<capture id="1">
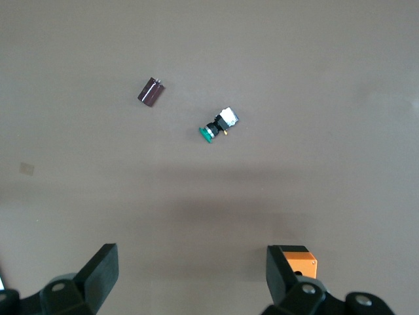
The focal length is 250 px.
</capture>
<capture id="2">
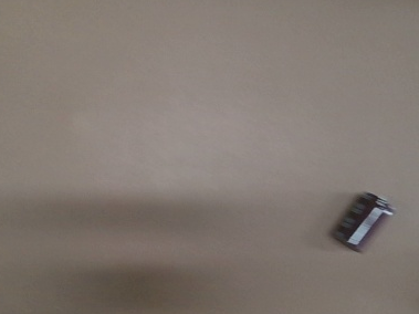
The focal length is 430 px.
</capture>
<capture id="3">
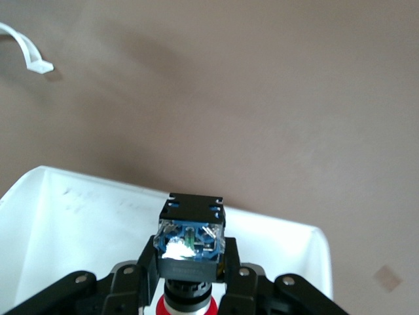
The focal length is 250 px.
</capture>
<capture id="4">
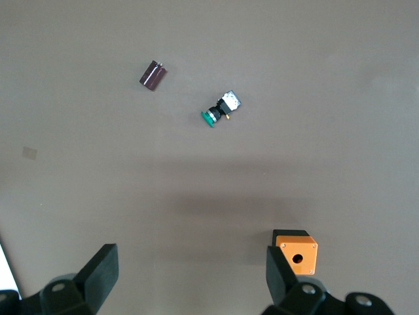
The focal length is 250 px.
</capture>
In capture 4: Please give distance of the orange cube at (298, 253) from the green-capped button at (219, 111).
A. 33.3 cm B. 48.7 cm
A. 33.3 cm
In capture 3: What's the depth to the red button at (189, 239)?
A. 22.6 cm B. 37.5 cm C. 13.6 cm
C. 13.6 cm
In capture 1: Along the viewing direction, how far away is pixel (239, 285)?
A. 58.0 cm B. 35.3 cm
A. 58.0 cm
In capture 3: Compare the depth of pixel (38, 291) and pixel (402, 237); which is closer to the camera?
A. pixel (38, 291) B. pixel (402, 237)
A. pixel (38, 291)
